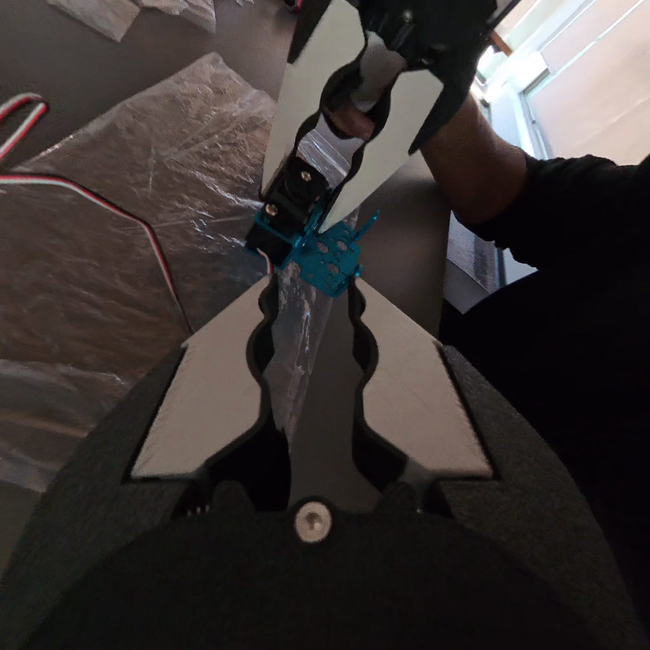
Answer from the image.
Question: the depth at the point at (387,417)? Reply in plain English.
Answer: 74 millimetres, roughly.

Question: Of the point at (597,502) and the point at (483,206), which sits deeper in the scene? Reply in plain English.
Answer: The point at (483,206) is further away.

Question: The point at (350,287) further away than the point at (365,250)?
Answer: No

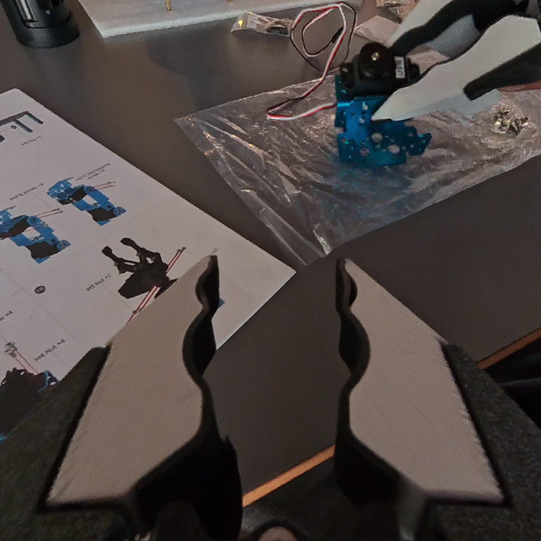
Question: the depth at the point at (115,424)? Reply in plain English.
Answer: 72 millimetres, roughly.

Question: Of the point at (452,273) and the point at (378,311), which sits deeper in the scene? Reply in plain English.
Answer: The point at (452,273) is further away.

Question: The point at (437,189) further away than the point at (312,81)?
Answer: No

